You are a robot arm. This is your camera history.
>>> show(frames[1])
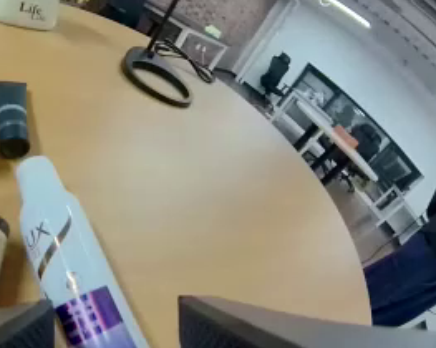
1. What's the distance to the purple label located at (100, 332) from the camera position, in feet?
0.3
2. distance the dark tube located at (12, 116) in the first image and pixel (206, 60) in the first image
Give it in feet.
17.1
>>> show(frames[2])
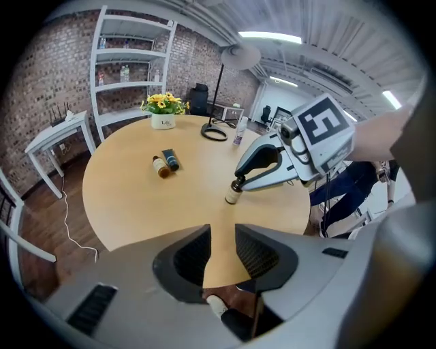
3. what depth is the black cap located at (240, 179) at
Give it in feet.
0.7
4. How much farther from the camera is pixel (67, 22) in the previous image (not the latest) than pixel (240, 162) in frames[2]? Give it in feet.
0.8
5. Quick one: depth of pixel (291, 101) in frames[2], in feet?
12.8
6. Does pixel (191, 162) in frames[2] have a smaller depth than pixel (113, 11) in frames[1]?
Yes.
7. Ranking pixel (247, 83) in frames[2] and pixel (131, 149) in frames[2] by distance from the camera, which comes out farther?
pixel (247, 83) in frames[2]
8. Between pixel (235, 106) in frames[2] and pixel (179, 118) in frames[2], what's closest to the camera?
pixel (179, 118) in frames[2]
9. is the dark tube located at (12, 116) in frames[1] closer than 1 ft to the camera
Yes.
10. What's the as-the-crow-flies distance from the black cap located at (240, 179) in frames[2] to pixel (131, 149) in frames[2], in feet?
1.3
